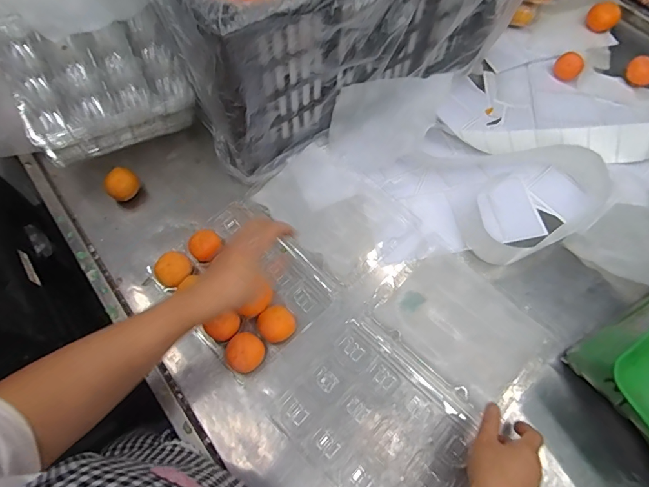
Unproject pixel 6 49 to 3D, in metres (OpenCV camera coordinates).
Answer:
(-0.442, -0.269, 0.566)

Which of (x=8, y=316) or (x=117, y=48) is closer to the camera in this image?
(x=8, y=316)

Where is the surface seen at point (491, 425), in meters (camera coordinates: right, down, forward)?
(0.186, 0.204, 0.463)

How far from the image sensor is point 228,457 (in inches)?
19.77

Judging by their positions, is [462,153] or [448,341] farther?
[462,153]

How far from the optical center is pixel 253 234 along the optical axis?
0.48m

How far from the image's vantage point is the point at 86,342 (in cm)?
39.7

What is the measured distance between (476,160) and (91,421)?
65.8cm

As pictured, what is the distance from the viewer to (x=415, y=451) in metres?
0.51

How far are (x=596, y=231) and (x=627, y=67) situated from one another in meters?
0.35

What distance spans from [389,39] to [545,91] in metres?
0.37

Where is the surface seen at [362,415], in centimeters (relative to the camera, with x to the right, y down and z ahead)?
(4.8, 21.9, 52.4)

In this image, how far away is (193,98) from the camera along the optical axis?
62.4 cm

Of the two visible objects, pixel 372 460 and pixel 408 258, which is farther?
pixel 408 258

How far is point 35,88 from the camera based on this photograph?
58.1 cm

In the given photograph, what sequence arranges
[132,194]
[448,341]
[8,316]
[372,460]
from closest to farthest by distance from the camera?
[8,316] < [372,460] < [448,341] < [132,194]

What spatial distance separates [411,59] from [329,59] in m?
0.22

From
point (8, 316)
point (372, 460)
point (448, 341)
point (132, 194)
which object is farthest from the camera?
point (132, 194)

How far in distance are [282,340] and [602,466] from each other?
42.4cm

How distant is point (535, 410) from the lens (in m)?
0.54

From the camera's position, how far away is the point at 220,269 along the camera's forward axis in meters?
0.45

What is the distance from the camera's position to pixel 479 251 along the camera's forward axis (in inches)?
25.32

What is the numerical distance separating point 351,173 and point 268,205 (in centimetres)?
15.2
